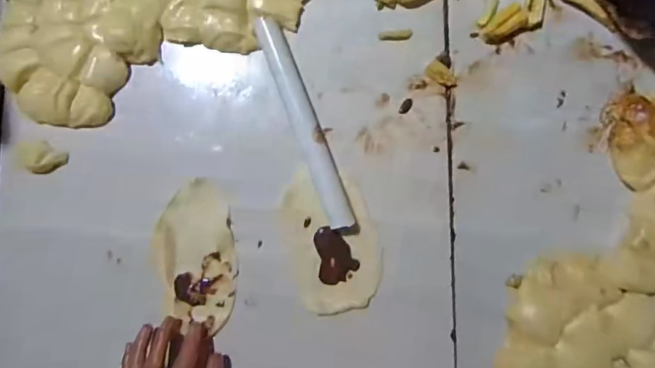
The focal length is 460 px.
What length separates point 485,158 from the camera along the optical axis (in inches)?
18.98

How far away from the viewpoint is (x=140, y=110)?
0.581m

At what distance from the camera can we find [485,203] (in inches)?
18.87

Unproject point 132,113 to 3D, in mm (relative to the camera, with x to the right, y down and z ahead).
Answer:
(-256, -93, 574)

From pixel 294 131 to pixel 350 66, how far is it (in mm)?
96

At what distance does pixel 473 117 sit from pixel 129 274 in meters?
0.497

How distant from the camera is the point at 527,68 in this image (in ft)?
1.571

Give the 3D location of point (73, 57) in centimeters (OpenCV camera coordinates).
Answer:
(-27.7, -13.8, 46.9)

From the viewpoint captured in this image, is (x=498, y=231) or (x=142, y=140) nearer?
(x=498, y=231)

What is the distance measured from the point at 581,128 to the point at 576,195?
6.8 cm

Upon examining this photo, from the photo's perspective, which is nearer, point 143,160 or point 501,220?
point 501,220

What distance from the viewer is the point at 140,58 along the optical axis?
47.8cm

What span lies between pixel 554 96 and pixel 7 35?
0.585 m

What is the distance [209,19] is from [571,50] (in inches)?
14.76

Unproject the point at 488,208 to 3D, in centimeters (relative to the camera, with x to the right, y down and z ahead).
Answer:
(16.2, 2.4, 47.9)

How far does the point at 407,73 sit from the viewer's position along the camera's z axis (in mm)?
486

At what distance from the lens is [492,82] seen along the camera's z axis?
0.481 meters

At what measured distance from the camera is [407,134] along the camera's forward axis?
483mm

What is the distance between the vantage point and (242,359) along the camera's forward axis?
1.534ft

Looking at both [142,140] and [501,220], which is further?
[142,140]

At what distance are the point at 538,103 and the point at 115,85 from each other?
0.450 meters
